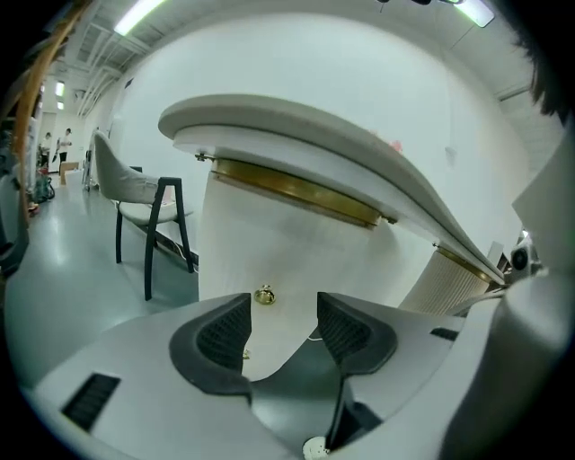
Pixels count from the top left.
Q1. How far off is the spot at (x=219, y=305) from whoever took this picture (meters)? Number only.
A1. 0.066

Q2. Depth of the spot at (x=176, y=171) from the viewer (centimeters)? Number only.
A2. 73.2

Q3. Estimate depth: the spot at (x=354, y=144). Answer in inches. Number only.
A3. 2.6

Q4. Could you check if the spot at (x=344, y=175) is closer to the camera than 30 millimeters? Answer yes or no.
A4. No

